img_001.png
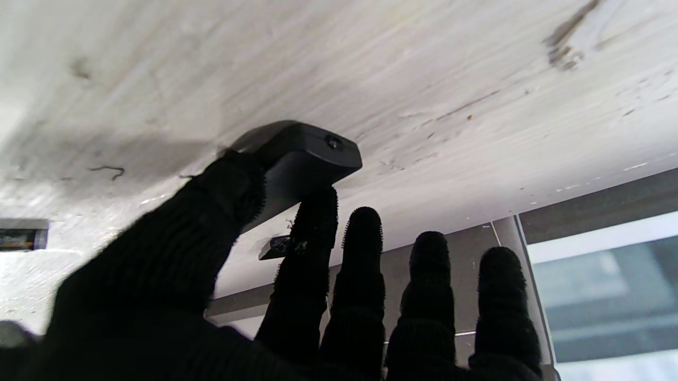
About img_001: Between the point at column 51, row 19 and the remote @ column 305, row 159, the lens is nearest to the point at column 51, row 19.
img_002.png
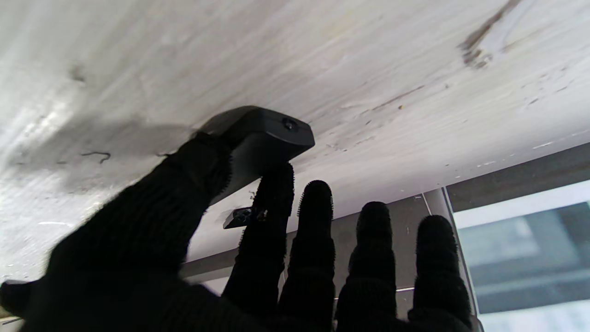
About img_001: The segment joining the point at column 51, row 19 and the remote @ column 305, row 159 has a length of 6.7 cm.
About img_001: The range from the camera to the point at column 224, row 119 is 8.7 cm.
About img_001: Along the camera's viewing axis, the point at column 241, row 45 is 6.5 cm out.
